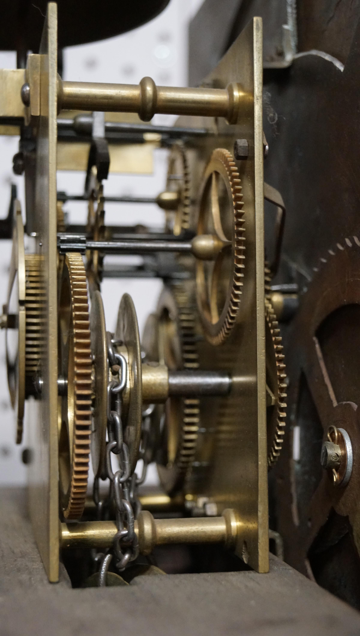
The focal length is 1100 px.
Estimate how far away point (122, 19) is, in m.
0.40
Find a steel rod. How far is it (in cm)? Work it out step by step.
Position in the image: (128, 128)
Edge pixels: (57, 123), (212, 133)
Span in pixels = sqrt((212 - 57)**2 + (133 - 123)**2) = 155 px
True span ~ 5.6 cm
Distance from the camera = focal length * true span / span in pixels = 1100 * 5.6 / 155 = 39.7 cm
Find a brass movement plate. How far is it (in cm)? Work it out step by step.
Position in the image: (46, 247)
Edge pixels: (46, 572), (51, 2)
Span in pixels = sqrt((51 - 46)**2 + (572 - 2)**2) = 570 px
True span ~ 15.8 cm
Distance from the camera = focal length * true span / span in pixels = 1100 * 15.8 / 570 = 30.5 cm
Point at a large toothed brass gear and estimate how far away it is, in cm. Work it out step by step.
Position in the image: (74, 385)
Edge pixels: (74, 254), (74, 517)
Span in pixels = 517 - 254 = 263 px
True span ~ 7.3 cm
Distance from the camera = focal length * true span / span in pixels = 1100 * 7.3 / 263 = 30.5 cm
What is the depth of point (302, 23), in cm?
37.4
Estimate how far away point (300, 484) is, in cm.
37.2
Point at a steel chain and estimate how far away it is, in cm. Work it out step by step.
Position in the image: (117, 477)
Edge pixels: (108, 332), (119, 569)
Span in pixels = sqrt((119 - 108)**2 + (569 - 332)**2) = 237 px
True span ~ 6.7 cm
Distance from the camera = focal length * true span / span in pixels = 1100 * 6.7 / 237 = 31.1 cm
